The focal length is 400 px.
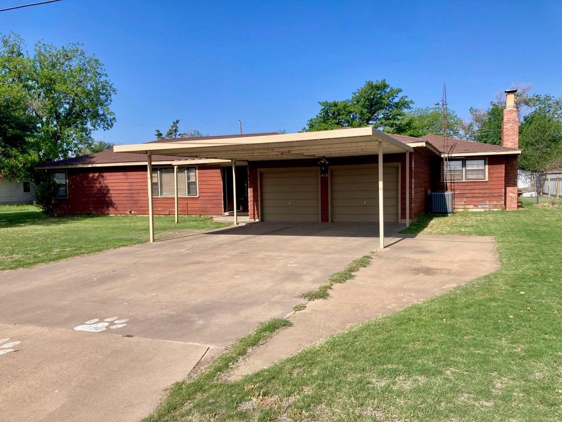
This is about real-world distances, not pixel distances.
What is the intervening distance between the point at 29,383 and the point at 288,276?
3846 millimetres

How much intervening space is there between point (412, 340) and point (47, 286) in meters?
5.43

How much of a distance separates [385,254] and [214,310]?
418 cm

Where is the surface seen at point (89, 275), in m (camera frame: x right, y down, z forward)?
(-3.25, 1.09, 6.77)

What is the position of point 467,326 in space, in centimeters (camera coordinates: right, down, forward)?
(175, 108, 374)

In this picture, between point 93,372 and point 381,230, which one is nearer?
point 93,372

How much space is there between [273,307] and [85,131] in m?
28.2

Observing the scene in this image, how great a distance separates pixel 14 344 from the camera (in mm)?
3859

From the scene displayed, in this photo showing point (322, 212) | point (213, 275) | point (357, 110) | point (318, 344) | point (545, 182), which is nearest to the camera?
point (318, 344)

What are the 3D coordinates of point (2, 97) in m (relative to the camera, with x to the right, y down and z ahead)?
(-11.90, -4.83, 17.08)

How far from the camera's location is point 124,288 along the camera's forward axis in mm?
5887

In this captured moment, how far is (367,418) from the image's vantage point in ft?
7.91

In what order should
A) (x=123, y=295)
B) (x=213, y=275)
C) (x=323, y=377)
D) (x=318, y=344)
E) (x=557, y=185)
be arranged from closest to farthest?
(x=323, y=377), (x=318, y=344), (x=123, y=295), (x=213, y=275), (x=557, y=185)

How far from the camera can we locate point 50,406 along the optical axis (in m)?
2.74

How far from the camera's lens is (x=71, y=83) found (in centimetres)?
2711

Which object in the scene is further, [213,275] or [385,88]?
[385,88]

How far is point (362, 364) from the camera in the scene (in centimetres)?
307

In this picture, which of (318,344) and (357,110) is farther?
(357,110)

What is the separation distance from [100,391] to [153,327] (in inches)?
51.3

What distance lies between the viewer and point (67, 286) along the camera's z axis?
610 centimetres

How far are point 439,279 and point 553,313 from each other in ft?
6.05

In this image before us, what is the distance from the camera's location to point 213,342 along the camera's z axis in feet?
12.4

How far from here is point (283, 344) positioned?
3639mm
